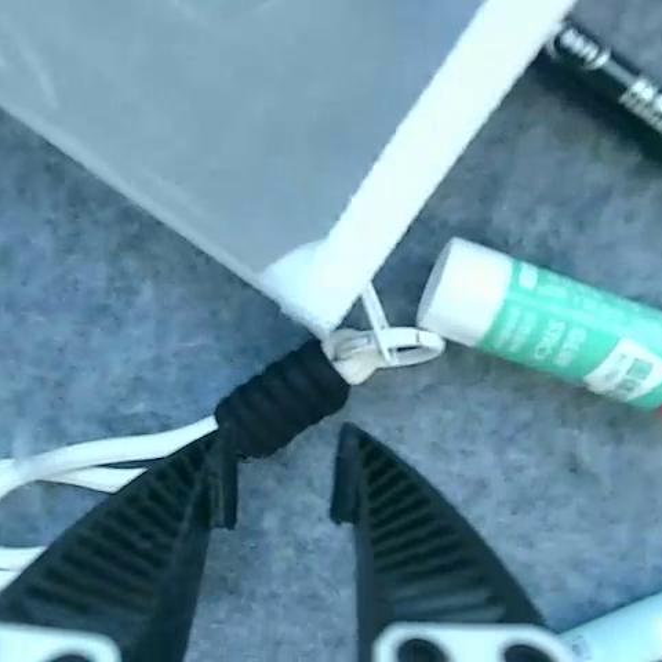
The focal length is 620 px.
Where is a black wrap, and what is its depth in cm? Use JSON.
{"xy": [283, 397], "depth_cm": 14.1}
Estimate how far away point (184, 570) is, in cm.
9.7
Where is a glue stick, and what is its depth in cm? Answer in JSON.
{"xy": [567, 331], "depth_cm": 12.2}
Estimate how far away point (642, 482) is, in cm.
14.1
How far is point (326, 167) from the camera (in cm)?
13.2
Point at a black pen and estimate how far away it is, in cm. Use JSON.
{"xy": [636, 90], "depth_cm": 11.6}
